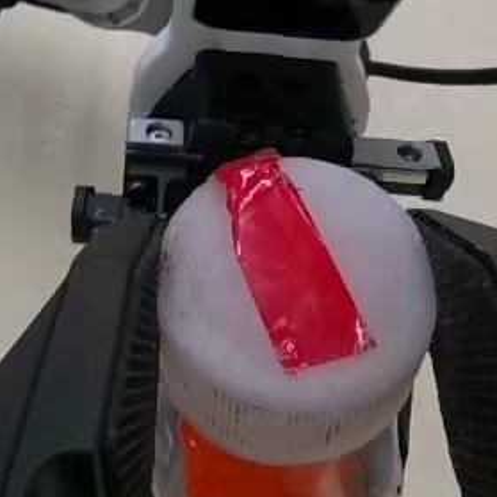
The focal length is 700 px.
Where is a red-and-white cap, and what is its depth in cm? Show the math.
Pixel: (293, 294)
Endpoints: (296, 159), (296, 462)
Size in the image = 462 − 159 = 303 px
Real size ≈ 4.1 cm
Distance from the camera = focal length × real size / size in the image = 700 × 4.1 / 303 = 9.5 cm
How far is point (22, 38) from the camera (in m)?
0.387
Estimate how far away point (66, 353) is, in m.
0.067
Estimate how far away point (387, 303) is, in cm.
8.8
